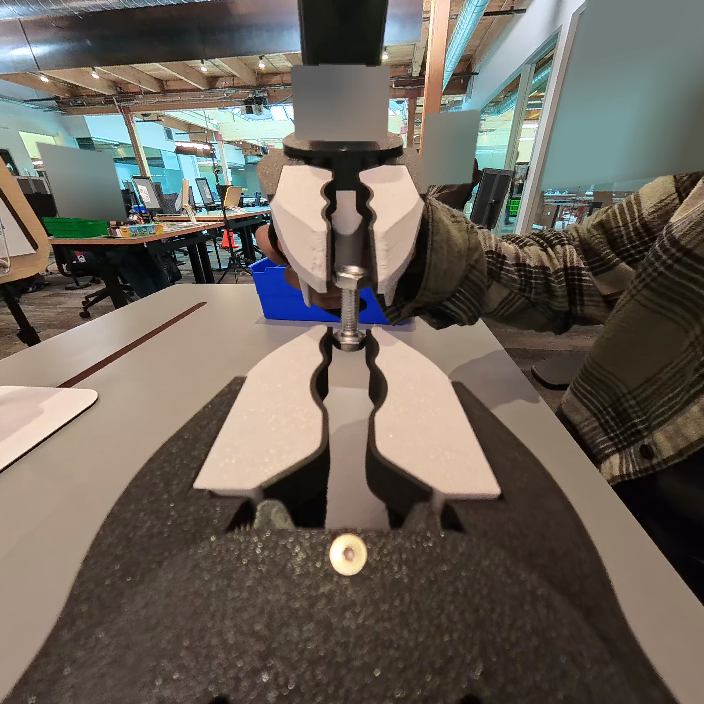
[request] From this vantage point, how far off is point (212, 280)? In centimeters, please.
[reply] 339.7 cm or so.
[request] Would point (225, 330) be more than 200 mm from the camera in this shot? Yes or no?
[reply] Yes
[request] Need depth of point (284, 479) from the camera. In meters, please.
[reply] About 0.065 m.
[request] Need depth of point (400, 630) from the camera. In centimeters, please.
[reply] Depth: 4.2 cm.
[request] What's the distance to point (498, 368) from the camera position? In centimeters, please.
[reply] It's about 40.0 cm away.
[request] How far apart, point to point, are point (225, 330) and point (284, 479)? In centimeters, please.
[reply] The distance is about 51.6 cm.
